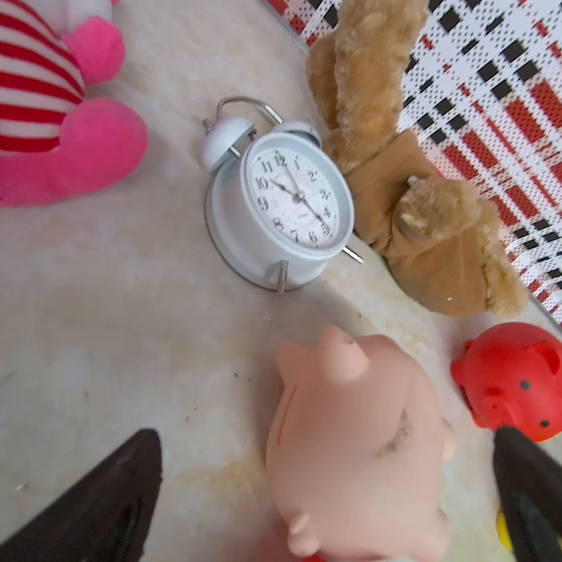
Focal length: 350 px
to reach the red piggy bank at [513, 372] do the jaws go right?

Yep

From fingertips to the pale pink piggy bank at [362, 442], what's the distance? [centimetres] Digits only.

9.0

